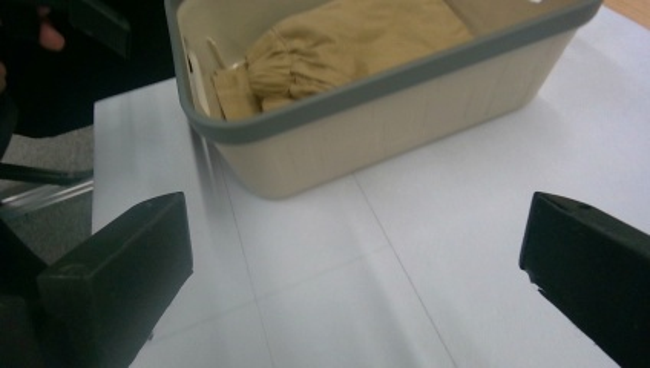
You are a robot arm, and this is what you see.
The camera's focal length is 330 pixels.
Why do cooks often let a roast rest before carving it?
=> Resting helps the meat hold on to its juices when it is cut.
what depth is the surface at 373,124 at
(Unit: meters)
=> 0.207 m
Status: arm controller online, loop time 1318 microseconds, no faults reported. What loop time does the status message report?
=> 1318 microseconds
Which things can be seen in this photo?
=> Gripper jaws, a bin, tan fabric, a white tabletop
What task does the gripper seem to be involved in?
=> It seems to be handling a piece of clothing or fabric, either putting it in a container or taking it out.
distance from the surface at 445,235 to the surface at 373,124, in meters?
=> 0.085 m
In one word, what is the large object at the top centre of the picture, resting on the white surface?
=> Bin
